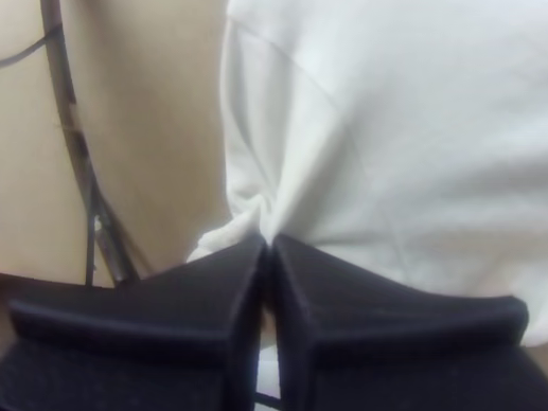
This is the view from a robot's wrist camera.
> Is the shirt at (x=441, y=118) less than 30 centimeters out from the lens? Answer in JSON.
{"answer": true}
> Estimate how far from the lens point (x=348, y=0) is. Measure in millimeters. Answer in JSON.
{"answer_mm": 131}
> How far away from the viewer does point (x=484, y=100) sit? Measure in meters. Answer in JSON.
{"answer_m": 0.131}
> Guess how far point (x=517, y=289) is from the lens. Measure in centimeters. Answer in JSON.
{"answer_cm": 15.4}
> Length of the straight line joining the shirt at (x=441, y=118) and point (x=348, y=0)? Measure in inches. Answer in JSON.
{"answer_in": 2.5}
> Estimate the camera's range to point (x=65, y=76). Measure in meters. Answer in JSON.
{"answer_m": 0.190}
